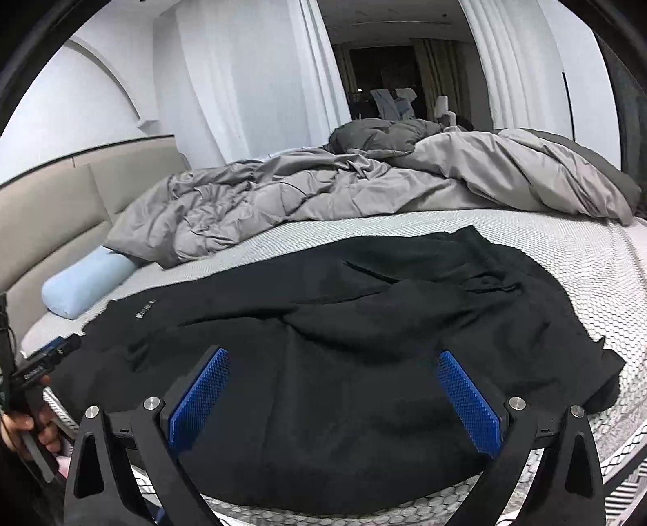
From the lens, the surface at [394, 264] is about 35.3 centimetres away.
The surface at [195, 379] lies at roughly 7.8 centimetres from the camera.
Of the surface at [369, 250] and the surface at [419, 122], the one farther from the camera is the surface at [419, 122].
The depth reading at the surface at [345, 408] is 15.1 centimetres.
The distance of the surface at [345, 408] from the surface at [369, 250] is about 28.6 centimetres.
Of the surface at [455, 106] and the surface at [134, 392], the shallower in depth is the surface at [134, 392].
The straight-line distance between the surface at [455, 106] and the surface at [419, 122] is 354.3 centimetres.
